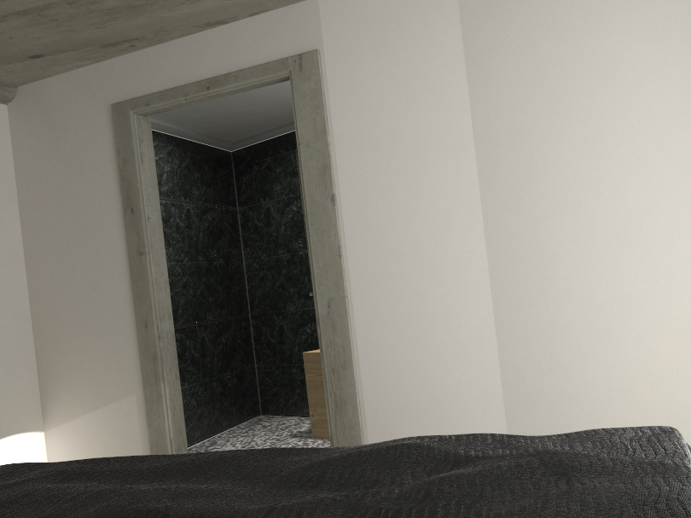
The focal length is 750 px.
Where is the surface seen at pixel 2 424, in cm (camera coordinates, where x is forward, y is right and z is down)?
(485, -210, 103)

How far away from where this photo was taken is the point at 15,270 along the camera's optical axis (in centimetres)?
511

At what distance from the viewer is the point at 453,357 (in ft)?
12.4

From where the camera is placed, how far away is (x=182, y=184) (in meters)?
7.10

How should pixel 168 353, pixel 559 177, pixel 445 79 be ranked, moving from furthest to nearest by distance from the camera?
pixel 168 353 → pixel 445 79 → pixel 559 177

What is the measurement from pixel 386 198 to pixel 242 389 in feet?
14.1

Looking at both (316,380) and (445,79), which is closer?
(445,79)

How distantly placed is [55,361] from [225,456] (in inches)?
127

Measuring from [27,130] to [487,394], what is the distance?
3.47 meters

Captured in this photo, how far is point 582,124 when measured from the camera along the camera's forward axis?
11.3 feet

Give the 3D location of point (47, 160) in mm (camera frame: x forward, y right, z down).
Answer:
(5061, -1904, -635)

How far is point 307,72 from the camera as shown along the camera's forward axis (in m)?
4.05

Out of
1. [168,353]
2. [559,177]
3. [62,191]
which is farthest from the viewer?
[62,191]

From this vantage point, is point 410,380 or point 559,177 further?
point 410,380

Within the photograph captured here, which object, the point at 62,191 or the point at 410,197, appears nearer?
the point at 410,197

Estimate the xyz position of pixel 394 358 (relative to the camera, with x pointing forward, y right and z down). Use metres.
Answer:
(3.88, 0.26, 0.52)

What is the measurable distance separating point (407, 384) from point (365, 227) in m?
0.85

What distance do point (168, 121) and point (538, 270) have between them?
412 cm

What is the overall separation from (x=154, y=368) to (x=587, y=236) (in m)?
2.69

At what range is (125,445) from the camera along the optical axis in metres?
4.79

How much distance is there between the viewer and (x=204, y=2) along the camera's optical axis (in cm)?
400

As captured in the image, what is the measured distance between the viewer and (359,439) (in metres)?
3.94

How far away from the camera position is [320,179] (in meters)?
4.02
